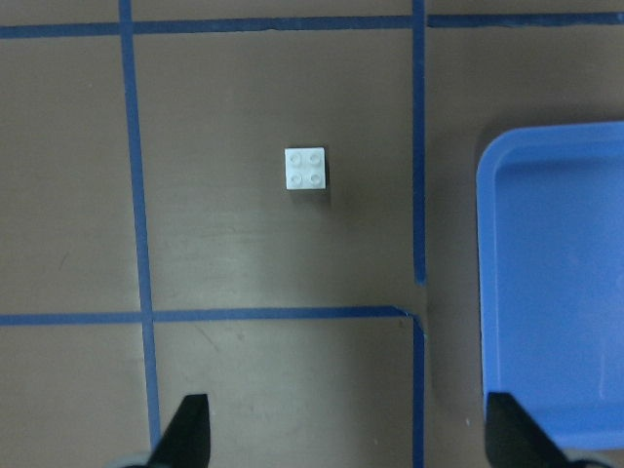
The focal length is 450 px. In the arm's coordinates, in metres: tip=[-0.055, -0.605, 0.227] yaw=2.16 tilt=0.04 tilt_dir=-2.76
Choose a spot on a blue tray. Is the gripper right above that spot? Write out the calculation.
Blue tray: pixel (549, 180)
Where the gripper would land: (328, 280)
Offset right in the image ≈ 0.190 m
Offset up in the image ≈ 0.084 m
Image right, in the arm's axes = (cos(yaw), sin(yaw)) = (cos(2.16), sin(2.16)) = (-0.556, 0.831)
Image up, in the arm's axes = (-sin(yaw), cos(yaw)) = (-0.831, -0.556)
Move = offset right × image right + offset up × image up = 0.190 × (-0.556, 0.831) + 0.084 × (-0.831, -0.556) = (-0.175, 0.111) m
Target = tip + move = (-0.055, -0.605) + (-0.175, 0.111) = (-0.230, -0.494) m
Length of the move = √((-0.175)² + 0.111²) = 0.207 m
Lined up (within 0.02 m)? 0.207 ≥ 0.02, so no
